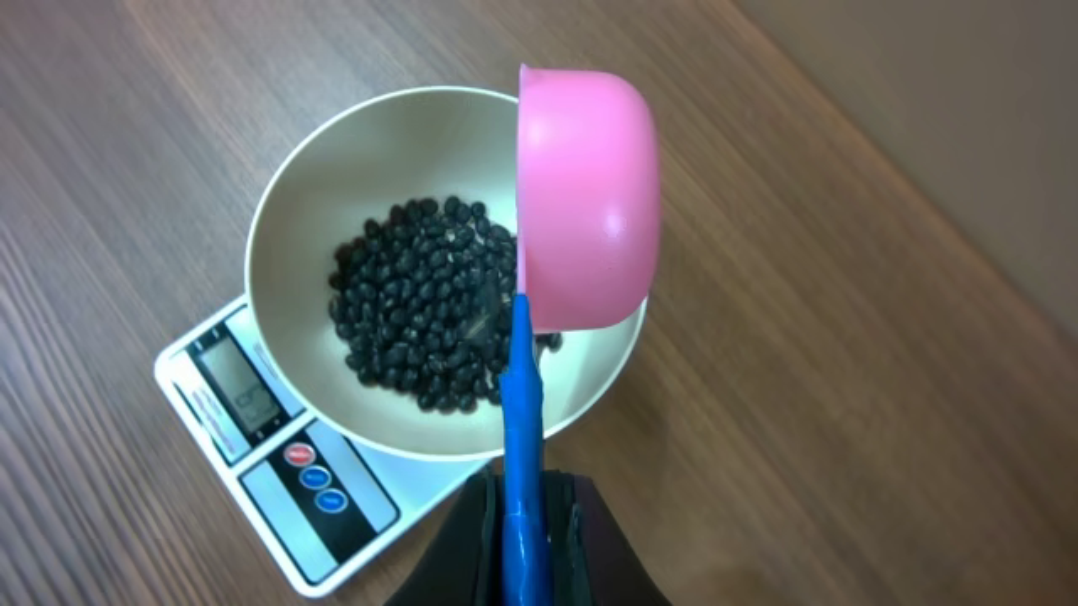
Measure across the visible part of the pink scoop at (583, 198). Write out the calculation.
Actual size ~ 3.4 cm
Edges: (517, 198), (659, 198)
Size in pixels = 659 - 517 = 142 px
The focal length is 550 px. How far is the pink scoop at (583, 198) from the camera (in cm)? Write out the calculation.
Depth = focal length * actual size / size in pixels = 550 * 3.4 / 142 = 13.2 cm
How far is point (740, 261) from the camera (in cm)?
36.1
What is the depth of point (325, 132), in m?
0.24
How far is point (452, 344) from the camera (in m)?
0.27
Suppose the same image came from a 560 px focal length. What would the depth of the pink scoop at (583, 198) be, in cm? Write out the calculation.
Depth = focal length * actual size / size in pixels = 560 * 3.4 / 142 = 13.4 cm
